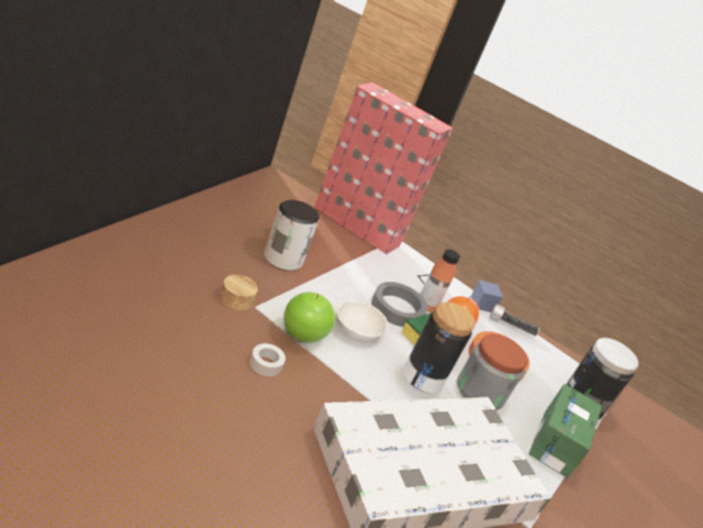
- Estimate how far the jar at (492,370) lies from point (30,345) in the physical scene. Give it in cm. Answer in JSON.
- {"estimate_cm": 66.4}
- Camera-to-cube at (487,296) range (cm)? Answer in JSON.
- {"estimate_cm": 136.0}
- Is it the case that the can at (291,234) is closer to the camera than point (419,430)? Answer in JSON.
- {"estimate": false}
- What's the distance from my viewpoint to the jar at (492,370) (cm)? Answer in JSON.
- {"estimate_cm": 109.1}
